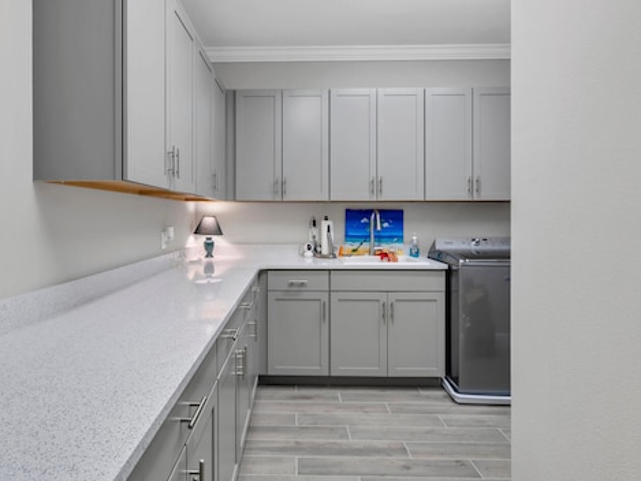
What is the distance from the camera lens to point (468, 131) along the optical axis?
3827 millimetres

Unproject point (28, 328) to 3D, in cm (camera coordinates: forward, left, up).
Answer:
(149, 92, -28)

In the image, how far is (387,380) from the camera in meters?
3.63

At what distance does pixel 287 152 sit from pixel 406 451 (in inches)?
90.5

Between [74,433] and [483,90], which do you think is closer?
[74,433]

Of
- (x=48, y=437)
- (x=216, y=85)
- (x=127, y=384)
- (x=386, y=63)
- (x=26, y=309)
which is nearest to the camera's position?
(x=48, y=437)

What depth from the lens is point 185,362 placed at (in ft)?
3.76

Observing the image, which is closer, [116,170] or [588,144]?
[588,144]

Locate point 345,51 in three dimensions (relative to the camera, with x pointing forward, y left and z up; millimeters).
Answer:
(3981, -201, 1587)

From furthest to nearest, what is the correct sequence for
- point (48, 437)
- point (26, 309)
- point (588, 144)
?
point (26, 309) → point (588, 144) → point (48, 437)

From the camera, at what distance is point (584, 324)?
4.21ft

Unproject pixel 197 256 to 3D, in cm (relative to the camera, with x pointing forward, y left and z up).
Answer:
(401, 104, -13)

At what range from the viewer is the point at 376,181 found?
383 cm

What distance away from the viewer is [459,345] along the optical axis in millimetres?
3386

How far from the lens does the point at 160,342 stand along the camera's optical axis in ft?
4.33

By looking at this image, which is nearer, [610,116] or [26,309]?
[610,116]

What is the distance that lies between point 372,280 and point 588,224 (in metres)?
2.36

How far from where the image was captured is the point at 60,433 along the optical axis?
0.78 meters

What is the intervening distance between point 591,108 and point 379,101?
8.84 feet

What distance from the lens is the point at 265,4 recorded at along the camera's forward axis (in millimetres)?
3146

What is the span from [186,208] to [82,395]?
3.02 meters

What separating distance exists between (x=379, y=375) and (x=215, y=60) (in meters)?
2.87

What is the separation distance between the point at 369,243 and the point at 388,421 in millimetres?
1582
